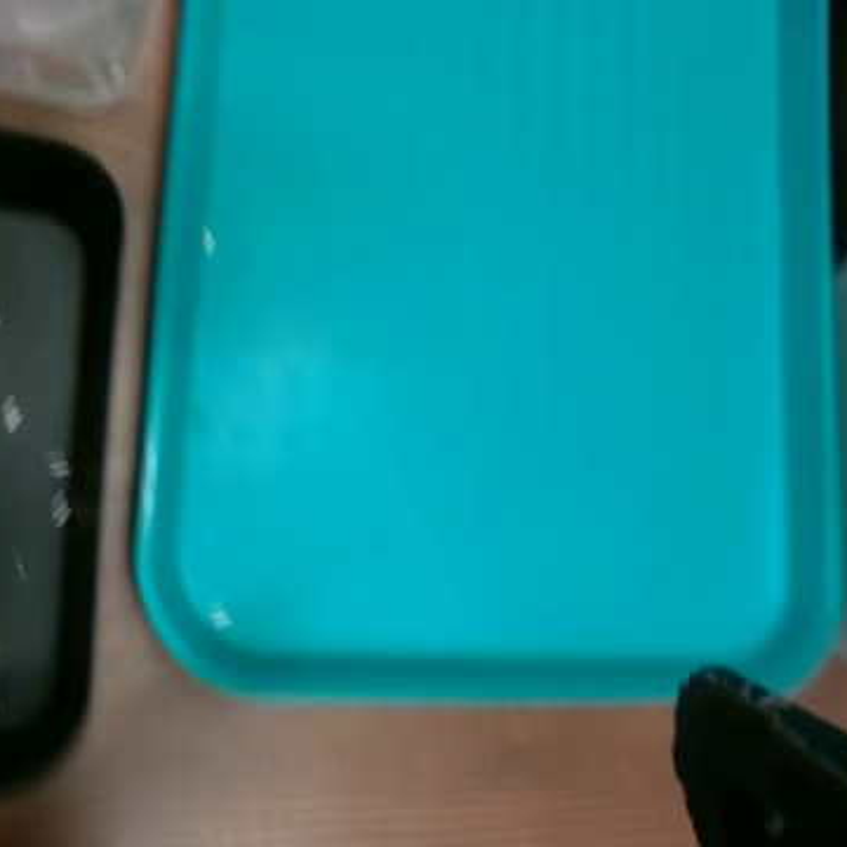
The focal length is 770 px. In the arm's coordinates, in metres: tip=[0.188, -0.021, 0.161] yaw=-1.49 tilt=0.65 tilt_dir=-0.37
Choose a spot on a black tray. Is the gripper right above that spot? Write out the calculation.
Black tray: pixel (90, 354)
Where the gripper would land: (157, 587)
Error right in the image ≈ -0.023 m
Error up in the image ≈ 0.076 m
Image right, in the arm's axes = (cos(yaw), sin(yaw)) = (cos(-1.49), sin(-1.49)) = (0.081, -0.997)
Image up, in the arm's axes = (-sin(yaw), cos(yaw)) = (0.997, 0.081)
Move = error right × image right + error up × image up = -0.023 × (0.081, -0.997) + 0.076 × (0.997, 0.081) = (0.074, 0.029) m
Target = tip + move = (0.188, -0.021) + (0.074, 0.029) = (0.262, 0.008) m
Length of the move = √(0.074² + 0.029²) = 0.079 m
Lined up (within 0.02 m)? 0.079 ≥ 0.02, so no
